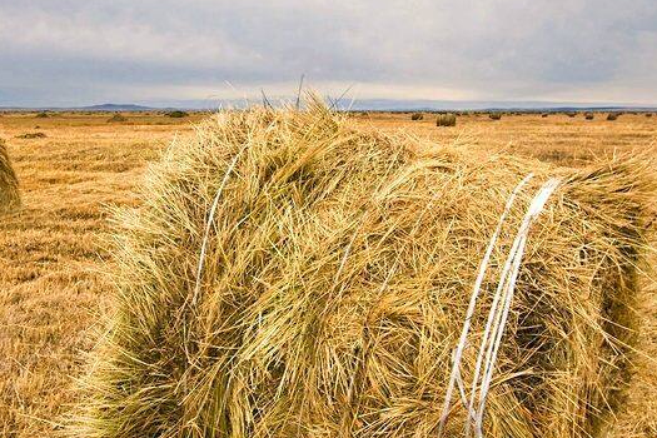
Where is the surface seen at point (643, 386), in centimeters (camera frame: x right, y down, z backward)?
(167, 91, -372)

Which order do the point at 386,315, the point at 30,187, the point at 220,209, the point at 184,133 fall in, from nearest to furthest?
the point at 386,315
the point at 220,209
the point at 184,133
the point at 30,187

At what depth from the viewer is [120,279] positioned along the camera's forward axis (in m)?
3.38

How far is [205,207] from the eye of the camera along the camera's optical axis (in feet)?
10.7

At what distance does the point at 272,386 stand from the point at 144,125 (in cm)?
4172

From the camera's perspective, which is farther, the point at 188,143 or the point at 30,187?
the point at 30,187

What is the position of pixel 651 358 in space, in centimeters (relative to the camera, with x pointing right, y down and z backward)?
(141, 63, -308)

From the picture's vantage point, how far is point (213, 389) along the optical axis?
3044mm

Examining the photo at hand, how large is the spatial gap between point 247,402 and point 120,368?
2.81ft

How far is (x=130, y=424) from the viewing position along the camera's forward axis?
3329mm

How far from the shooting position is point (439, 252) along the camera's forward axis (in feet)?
9.05

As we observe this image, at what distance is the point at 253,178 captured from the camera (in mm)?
3214

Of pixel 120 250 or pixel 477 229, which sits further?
pixel 120 250

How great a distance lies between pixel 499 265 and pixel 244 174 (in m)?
1.29

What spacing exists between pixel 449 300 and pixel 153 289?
4.90ft

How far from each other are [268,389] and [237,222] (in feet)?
2.65

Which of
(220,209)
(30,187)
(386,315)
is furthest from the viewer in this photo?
(30,187)

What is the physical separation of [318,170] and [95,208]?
364 inches

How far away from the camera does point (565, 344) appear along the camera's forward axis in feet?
9.13

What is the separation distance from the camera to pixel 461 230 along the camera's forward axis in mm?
2839

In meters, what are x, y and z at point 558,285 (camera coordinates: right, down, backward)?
(0.90, 0.28, -2.75)

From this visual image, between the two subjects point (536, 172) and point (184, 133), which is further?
point (184, 133)

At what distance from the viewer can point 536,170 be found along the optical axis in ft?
10.9
